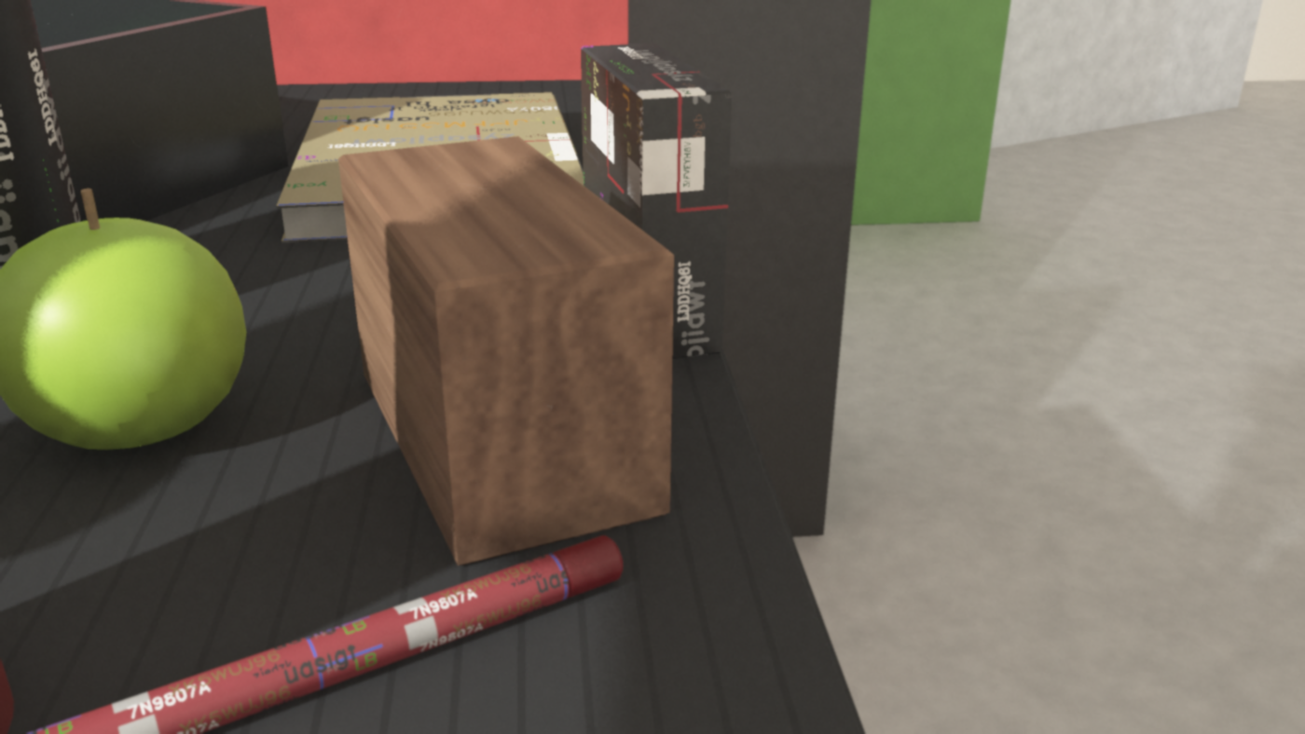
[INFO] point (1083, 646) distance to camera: 1627 millimetres
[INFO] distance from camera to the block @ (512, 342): 241 millimetres
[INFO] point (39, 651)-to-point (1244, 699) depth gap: 1300 millimetres
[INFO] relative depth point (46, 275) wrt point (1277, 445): -1873 millimetres
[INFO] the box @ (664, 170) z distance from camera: 330 millimetres
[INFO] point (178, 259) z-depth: 290 millimetres
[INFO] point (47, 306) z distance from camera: 272 millimetres
